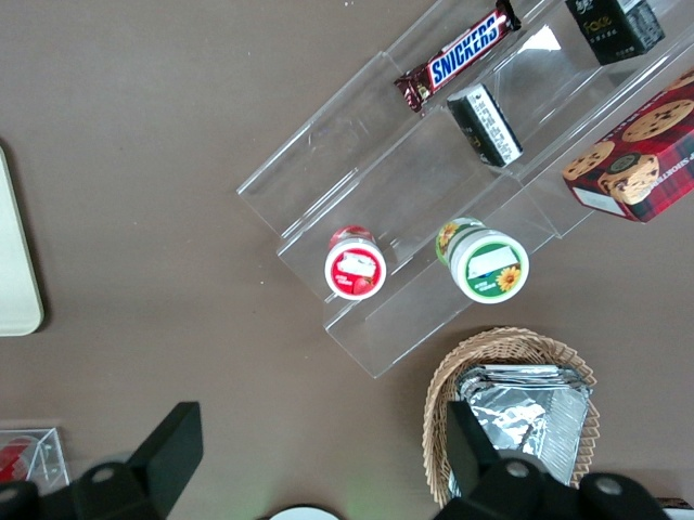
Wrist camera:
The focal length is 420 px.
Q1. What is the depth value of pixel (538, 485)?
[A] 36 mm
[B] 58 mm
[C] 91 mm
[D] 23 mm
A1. C

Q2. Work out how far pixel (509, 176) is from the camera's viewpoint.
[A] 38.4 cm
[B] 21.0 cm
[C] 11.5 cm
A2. A

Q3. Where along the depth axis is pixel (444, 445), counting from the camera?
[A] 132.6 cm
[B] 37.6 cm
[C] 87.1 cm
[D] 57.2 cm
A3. D

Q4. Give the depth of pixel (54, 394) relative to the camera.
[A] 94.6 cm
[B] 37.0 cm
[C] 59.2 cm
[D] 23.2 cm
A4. C

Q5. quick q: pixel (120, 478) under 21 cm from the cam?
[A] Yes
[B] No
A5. A

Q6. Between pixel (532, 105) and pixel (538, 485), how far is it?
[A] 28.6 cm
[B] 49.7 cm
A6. B

